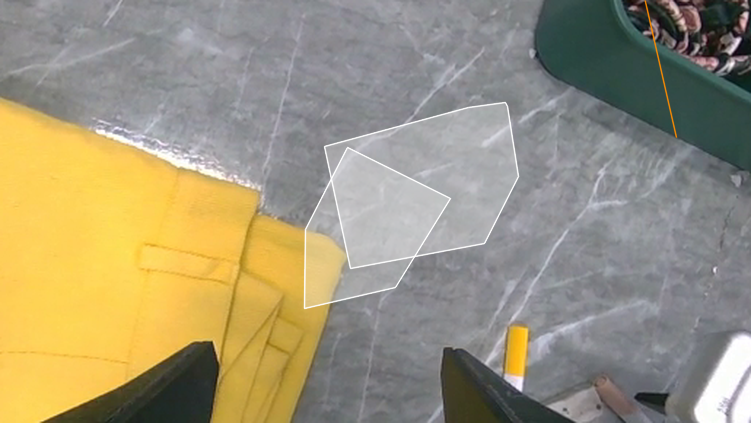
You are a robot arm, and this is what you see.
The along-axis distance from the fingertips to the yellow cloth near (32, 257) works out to nine centimetres.
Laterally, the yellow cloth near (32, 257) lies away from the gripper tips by thirteen centimetres left.
